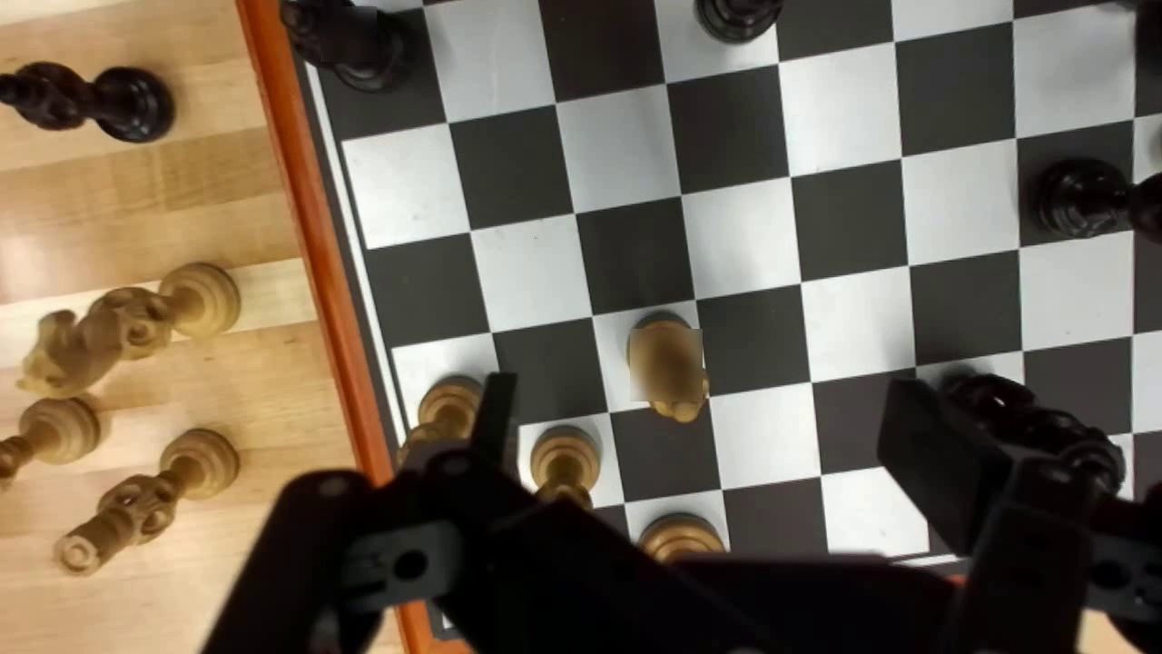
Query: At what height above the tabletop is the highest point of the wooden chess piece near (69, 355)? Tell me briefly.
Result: Its top is 88 millimetres up.
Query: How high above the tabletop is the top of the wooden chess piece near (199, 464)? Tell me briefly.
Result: Its top is 76 millimetres up.
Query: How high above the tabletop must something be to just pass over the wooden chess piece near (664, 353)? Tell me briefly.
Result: Its top is 74 millimetres up.
